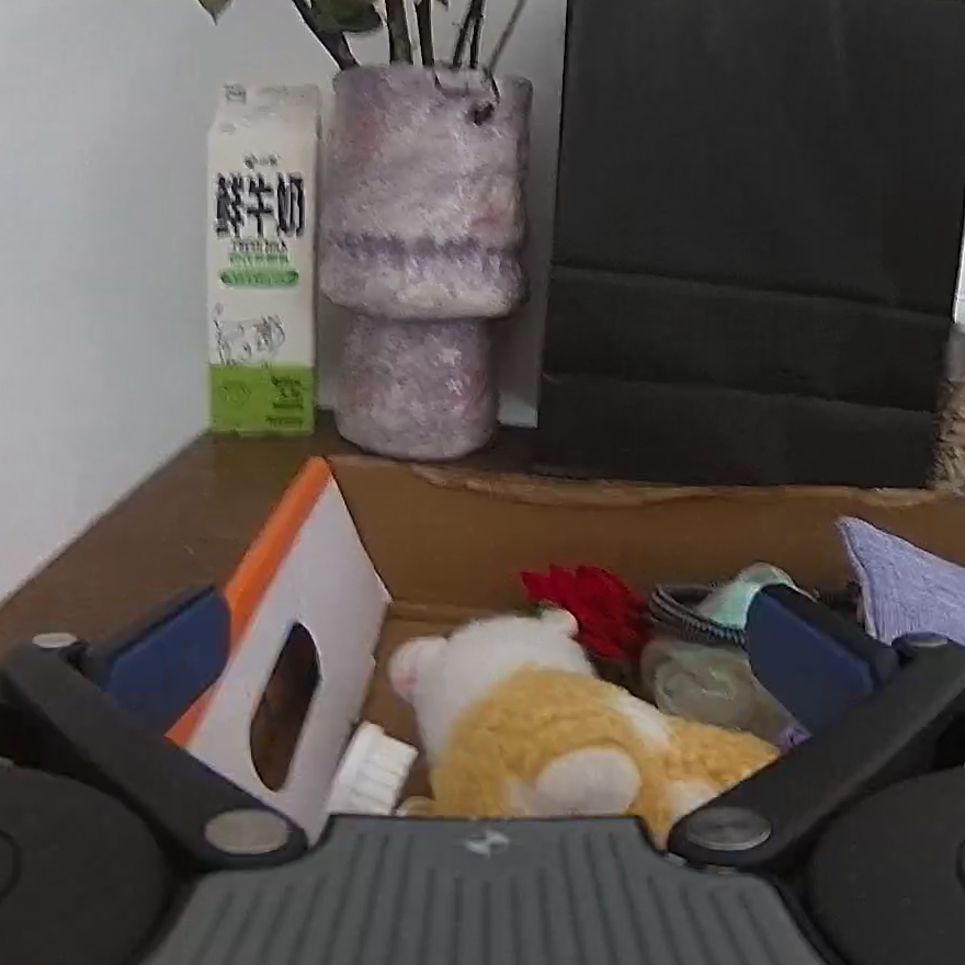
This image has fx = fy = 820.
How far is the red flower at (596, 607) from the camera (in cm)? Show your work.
Real span ~ 4.6 cm
Opposite edges: (548, 566), (642, 647)
Span in the image = sqrt((642 - 548)**2 + (647 - 566)**2) = 124 px
Distance from the camera = focal length * real span / span in the image = 820 * 4.6 / 124 = 30.4 cm
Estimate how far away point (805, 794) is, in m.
0.064
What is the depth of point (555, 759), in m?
0.173
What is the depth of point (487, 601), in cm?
34.1
